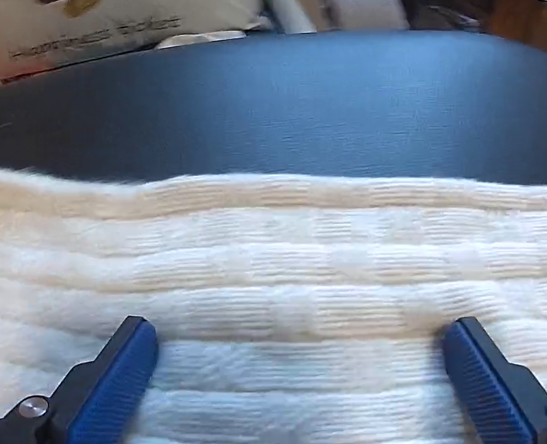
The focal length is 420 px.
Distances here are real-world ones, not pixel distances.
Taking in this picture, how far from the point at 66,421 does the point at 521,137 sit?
0.657 ft

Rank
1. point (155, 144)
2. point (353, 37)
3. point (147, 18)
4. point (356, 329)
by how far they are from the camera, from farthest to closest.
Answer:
point (147, 18), point (353, 37), point (155, 144), point (356, 329)

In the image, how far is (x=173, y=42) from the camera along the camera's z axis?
57.5 cm

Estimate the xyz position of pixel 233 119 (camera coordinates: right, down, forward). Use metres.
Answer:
(-0.018, -0.044, 0.180)

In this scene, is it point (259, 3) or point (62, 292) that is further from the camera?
point (259, 3)

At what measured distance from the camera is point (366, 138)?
170mm

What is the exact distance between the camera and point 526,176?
0.153m

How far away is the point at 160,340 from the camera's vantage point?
118 millimetres

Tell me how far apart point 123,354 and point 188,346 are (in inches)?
0.92

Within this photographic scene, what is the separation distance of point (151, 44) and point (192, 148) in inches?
19.76

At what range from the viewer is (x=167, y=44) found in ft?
1.884

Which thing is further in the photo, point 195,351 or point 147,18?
point 147,18

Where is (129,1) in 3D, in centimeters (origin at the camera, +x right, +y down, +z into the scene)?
(-21.5, -31.7, 53.0)

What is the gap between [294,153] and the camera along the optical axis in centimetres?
16.5

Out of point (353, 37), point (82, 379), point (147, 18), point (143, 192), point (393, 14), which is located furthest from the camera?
point (147, 18)

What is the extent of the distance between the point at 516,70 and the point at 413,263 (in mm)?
159

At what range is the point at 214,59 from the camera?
212 millimetres

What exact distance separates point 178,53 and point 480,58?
0.569ft

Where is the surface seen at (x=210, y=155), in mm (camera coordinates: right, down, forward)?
(-25, -26, 167)

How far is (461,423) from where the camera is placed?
96 mm

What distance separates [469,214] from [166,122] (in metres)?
0.132

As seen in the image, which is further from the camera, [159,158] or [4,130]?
[4,130]

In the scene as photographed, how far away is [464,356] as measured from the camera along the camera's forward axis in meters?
0.097
